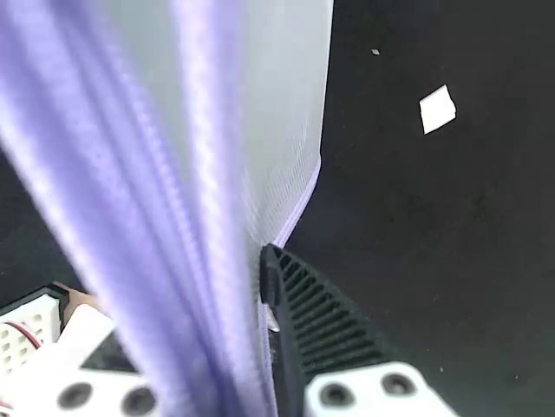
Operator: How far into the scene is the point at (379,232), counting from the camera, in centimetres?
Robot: approx. 27.1 centimetres
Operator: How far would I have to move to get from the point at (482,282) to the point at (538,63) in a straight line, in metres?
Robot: approx. 0.156 metres
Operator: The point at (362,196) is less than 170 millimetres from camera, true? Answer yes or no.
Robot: no
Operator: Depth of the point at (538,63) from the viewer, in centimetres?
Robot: approx. 25.9 centimetres
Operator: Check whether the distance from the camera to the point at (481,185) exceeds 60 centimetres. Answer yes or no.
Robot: no
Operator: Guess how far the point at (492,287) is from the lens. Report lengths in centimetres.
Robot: approx. 29.8 centimetres
